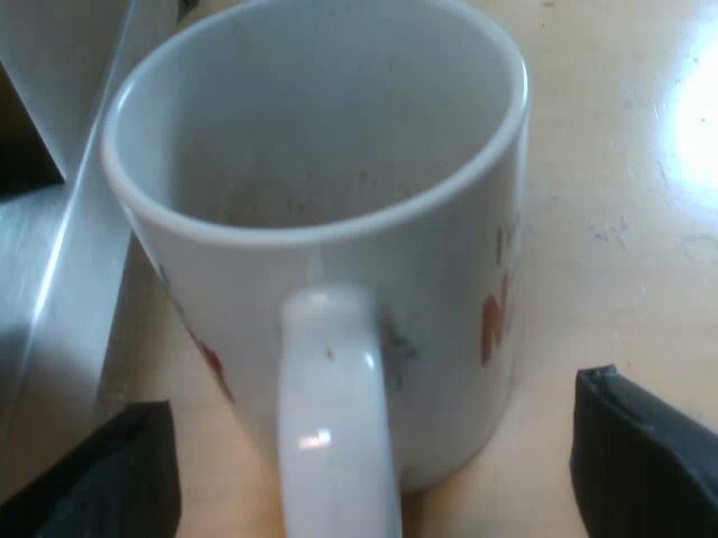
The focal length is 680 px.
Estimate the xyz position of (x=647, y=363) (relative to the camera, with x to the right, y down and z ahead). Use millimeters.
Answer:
(79, 23, 195)

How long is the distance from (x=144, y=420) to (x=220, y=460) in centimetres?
8.9

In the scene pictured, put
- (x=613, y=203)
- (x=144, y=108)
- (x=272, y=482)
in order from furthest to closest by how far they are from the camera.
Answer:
1. (x=613, y=203)
2. (x=272, y=482)
3. (x=144, y=108)

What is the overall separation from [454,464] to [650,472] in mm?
90

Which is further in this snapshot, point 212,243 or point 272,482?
point 272,482

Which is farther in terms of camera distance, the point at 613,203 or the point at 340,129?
the point at 613,203

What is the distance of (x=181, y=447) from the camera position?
19.2 centimetres

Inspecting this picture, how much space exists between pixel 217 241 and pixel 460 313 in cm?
4.9

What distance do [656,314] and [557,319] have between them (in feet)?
0.10

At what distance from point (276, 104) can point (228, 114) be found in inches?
0.49

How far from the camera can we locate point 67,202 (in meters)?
0.19

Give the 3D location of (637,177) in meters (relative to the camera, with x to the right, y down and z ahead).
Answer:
(0.096, -0.037, 0.247)

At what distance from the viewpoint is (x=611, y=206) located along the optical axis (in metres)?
0.24

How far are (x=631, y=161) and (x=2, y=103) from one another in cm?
20.4

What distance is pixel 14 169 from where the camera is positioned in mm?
186

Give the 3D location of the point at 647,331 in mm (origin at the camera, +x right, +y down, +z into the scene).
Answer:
(82, 15, 203)

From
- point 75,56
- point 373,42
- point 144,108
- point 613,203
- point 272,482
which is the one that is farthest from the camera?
point 613,203

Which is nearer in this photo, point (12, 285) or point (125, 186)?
point (125, 186)

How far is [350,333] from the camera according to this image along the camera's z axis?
110mm

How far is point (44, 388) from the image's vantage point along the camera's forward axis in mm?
157

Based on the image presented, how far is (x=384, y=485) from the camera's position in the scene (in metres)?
0.10

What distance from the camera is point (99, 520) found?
88 millimetres

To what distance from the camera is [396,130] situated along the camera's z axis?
0.17m
